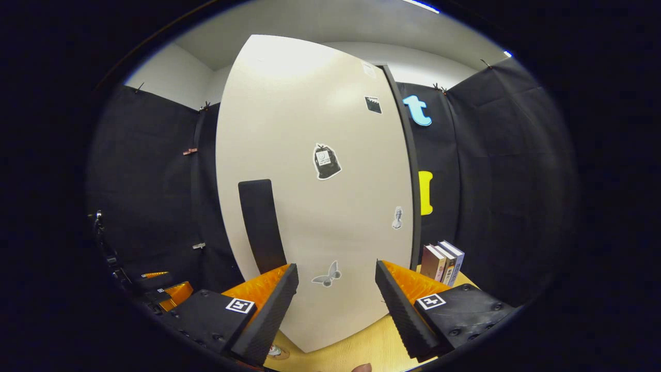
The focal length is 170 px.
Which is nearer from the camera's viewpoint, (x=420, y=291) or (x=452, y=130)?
(x=420, y=291)

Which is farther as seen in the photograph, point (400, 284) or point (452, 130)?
point (452, 130)

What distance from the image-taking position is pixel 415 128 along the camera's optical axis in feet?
2.634

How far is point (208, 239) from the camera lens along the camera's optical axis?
761mm

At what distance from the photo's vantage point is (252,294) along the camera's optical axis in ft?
0.263

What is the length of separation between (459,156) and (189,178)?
1.682 m

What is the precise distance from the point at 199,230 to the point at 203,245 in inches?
4.21

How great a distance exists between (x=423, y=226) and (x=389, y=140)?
0.775m

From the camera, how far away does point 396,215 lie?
0.933 feet

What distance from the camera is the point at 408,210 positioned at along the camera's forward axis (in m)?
0.304

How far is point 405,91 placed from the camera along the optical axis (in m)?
0.800

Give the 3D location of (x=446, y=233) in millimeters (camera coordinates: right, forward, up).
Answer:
(725, 813, -310)

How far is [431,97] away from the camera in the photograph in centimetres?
78.9

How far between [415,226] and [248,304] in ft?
1.107

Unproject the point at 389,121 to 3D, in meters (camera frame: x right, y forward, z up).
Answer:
(0.113, 0.281, 0.149)

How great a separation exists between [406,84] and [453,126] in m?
0.443

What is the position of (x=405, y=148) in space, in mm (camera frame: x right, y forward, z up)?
(153, 304, 97)

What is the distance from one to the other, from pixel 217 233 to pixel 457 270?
1.190 m

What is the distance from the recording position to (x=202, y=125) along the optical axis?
764 mm

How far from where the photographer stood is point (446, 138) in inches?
31.19

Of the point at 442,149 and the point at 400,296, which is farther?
the point at 442,149
